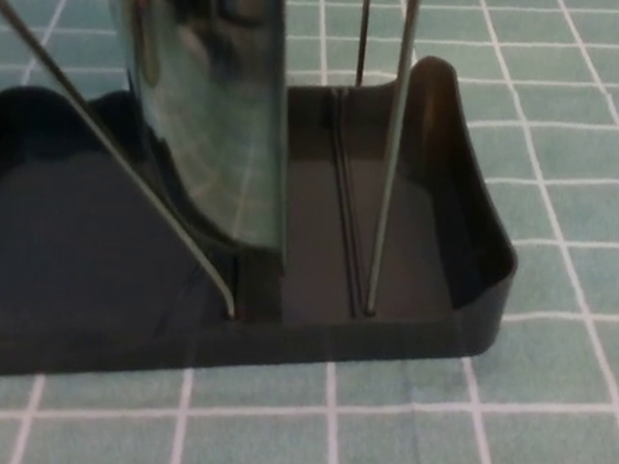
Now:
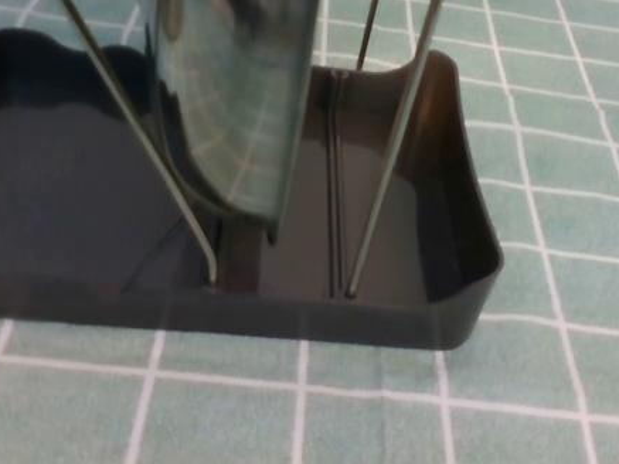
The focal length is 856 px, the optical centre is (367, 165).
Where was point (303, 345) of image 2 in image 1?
[330, 367]
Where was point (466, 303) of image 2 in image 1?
[487, 307]
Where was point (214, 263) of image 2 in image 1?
[231, 298]
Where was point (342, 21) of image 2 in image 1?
[339, 37]
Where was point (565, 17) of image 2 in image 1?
[564, 4]
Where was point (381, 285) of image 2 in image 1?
[402, 298]
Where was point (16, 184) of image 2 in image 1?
[35, 240]
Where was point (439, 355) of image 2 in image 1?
[467, 362]
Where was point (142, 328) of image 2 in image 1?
[170, 369]
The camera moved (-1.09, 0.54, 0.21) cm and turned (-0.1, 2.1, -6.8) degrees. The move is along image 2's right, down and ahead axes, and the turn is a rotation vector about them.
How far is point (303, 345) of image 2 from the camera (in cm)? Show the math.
Same point in image 1: (330, 367)
Lens distortion: small
Without the rotation = (330, 367) rotated by (0.1, -2.1, 6.8) degrees = (275, 358)
Disparity in x = 275 − 303 = -28 px
Pixels from centre = 275 − 367 = -92 px
Depth = (focal length × move right − pixels from centre × move ahead) / disparity = (856 × (-1.09) − (-92) × 0.21) / (-28) = (-933.04 − (-19.32)) / (-28) = -913.72 / (-28) = 32.6 cm
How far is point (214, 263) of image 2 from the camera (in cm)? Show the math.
Same point in image 1: (231, 298)
Lens distortion: small
Without the rotation = (231, 298) rotated by (0.1, -2.1, 6.8) degrees = (184, 278)
Disparity in x = 184 − 214 = -30 px
Pixels from centre = 184 − 367 = -183 px
Depth = (focal length × move right − pixels from centre × move ahead) / disparity = (856 × (-1.09) − (-183) × 0.21) / (-30) = (-933.04 − (-38.43)) / (-30) = -894.61 / (-30) = 29.8 cm
